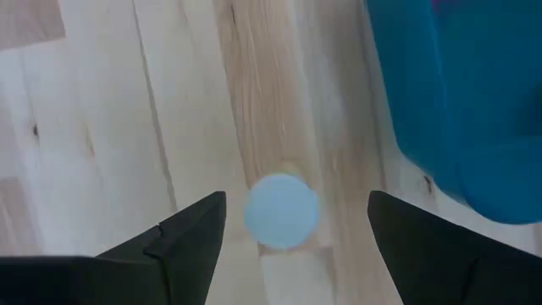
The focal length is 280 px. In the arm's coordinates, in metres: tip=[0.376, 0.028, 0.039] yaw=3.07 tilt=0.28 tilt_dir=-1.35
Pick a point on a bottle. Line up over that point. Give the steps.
Bottle: at (281, 211)
Going straight down, the gripper lands at: (299, 200)
Error right in the image ≈ -0.006 m
Error up in the image ≈ 0.000 m
Image right, in the arm's axes = (cos(yaw), sin(yaw)) = (cos(3.07), sin(3.07)) = (-0.997, 0.072)
Image up, in the arm's axes = (-sin(yaw), cos(yaw)) = (-0.072, -0.997)
Move = error right · image right + error up · image up = -0.006 · (-0.997, 0.072) + 0.000 · (-0.072, -0.997) = (0.006, 0.000) m
Goal = tip + move = (0.376, 0.028) + (0.006, 0.000) = (0.382, 0.028) m
Distance to move = √(0.006² + 0.000²) = 0.006 m
Lined up already (within 0.02 m)? 0.006 < 0.02, so yes
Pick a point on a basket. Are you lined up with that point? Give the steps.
Basket: at (461, 102)
Going straight down, the gripper lands at: (299, 200)
Error right in the image ≈ 0.088 m
Error up in the image ≈ 0.042 m
Image right, in the arm's axes = (cos(yaw), sin(yaw)) = (cos(3.07), sin(3.07)) = (-0.997, 0.072)
Image up, in the arm's axes = (-sin(yaw), cos(yaw)) = (-0.072, -0.997)
Move = error right · image right + error up · image up = 0.088 · (-0.997, 0.072) + 0.042 · (-0.072, -0.997) = (-0.091, -0.036) m
Goal = tip + move = (0.376, 0.028) + (-0.091, -0.036) = (0.285, -0.008) m
Distance to move = √((-0.091)² + (-0.036)²) = 0.098 m
Lined up (within 0.02 m)? 0.098 ≥ 0.02, so no
